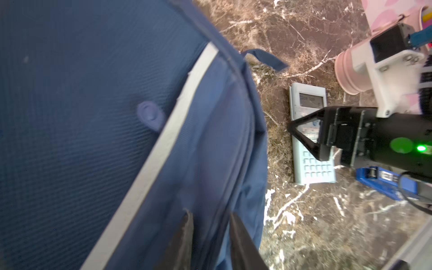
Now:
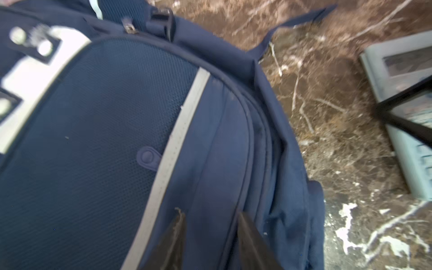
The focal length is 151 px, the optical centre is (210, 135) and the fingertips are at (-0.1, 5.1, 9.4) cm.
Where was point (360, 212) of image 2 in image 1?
[276, 195]
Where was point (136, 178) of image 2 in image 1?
[134, 132]
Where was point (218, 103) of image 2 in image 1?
[221, 80]
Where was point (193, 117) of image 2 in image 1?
[198, 86]
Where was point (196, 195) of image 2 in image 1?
[192, 164]
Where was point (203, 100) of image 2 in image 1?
[209, 73]
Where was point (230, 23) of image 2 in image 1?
[214, 21]
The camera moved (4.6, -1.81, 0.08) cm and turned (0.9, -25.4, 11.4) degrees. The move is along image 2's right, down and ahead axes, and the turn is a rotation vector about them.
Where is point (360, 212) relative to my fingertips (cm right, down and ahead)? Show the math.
In image 1: (276, 195)
Lens distortion: small
With the camera's turn undone = (276, 195) rotated by (-0.9, 25.4, -11.4) degrees = (403, 195)
Shift in x = 403 - 360 = 43 px
Pixels from centre = 403 - 210 = 193 px
Depth = (focal length × move right - pixels from centre × move ahead) / shift = (151 × 4.6 - 193 × 0.08) / 43 = (694.6 - 15.44) / 43 = 679.16 / 43 = 15.8 cm
Right of the camera ≈ 15.8 cm
Down from the camera ≈ 7.5 cm
Offset = (right, down, depth) - fingertips = (15.8, 7.5, 15.8) - (-0.1, 5.1, 9.4) = (15.9, 2.4, 6.4) cm
Between the fingers? no
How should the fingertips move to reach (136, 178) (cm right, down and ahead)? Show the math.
In image 1: (134, 132)
Lens distortion: small
With the camera's turn undone = (134, 132) rotated by (-0.9, 25.4, -11.4) degrees = (207, 142)
Shift in x = 207 - 136 = 71 px
Pixels from centre = 207 - 210 = -3 px
Depth = (focal length × move right - pixels from centre × move ahead) / shift = (151 × 4.6 - (-3) × 0.08) / 71 = (694.6 - (-0.24)) / 71 = 694.84 / 71 = 9.8 cm
Right of the camera ≈ -4.7 cm
Down from the camera ≈ 2.6 cm
Offset = (right, down, depth) - fingertips = (-4.7, 2.6, 9.8) - (-0.1, 5.1, 9.4) = (-4.6, -2.5, 0.4) cm
Between the fingers? no
